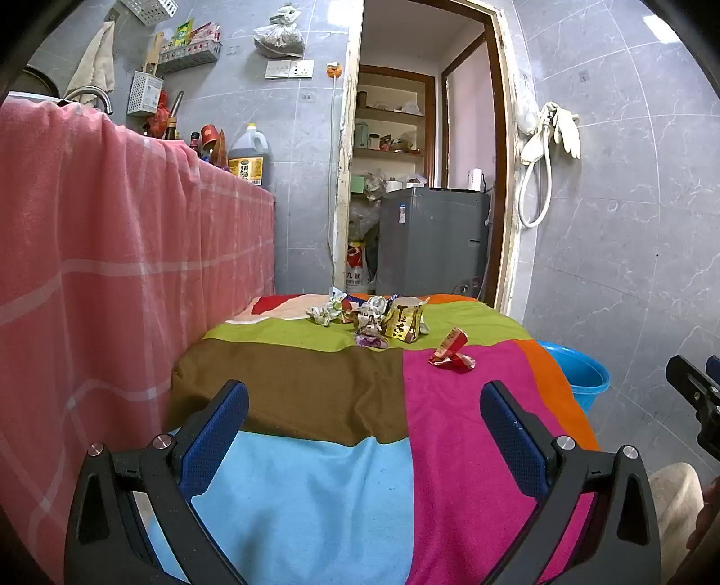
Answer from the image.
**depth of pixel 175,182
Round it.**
21 cm.

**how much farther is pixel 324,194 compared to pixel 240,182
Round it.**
44 cm.

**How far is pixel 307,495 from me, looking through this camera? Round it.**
15 cm.

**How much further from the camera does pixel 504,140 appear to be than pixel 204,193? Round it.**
66 cm.

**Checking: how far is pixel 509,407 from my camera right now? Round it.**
9 cm.

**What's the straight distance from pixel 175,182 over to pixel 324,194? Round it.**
70 cm.

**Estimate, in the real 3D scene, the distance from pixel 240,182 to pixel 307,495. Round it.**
48 cm.

